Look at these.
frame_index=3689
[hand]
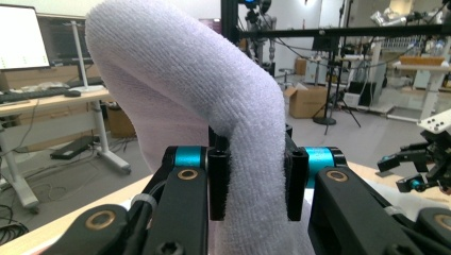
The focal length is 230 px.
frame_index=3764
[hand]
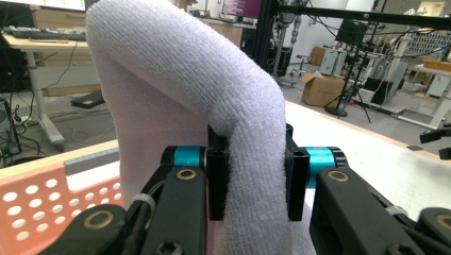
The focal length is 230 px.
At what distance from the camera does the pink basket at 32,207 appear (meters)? Around 0.22 m.
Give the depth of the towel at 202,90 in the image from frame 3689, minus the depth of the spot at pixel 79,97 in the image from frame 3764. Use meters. -2.08 m.
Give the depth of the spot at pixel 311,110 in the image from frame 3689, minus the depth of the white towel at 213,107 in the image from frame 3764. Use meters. 2.84 m.
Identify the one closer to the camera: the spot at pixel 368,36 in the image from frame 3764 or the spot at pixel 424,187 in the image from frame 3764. The spot at pixel 424,187 in the image from frame 3764.
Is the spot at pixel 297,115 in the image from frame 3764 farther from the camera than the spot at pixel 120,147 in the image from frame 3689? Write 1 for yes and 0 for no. 0
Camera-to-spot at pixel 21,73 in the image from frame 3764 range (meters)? Around 2.01 m.
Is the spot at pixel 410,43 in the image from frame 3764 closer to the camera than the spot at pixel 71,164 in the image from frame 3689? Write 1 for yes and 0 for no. 0
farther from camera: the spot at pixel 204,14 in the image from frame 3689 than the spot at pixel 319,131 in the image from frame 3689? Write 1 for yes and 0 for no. 1
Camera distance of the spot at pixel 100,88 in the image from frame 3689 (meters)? Around 1.60 m.
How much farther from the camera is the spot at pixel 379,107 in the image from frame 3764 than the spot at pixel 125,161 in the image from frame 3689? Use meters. 1.17 m.
